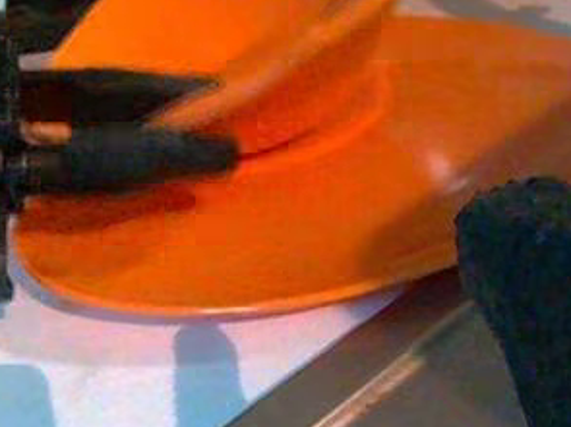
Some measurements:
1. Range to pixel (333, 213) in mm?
Somewhere near 263 mm.
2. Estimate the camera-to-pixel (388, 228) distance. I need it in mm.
I'd estimate 249 mm.
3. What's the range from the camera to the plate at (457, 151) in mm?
I'd say 273 mm.
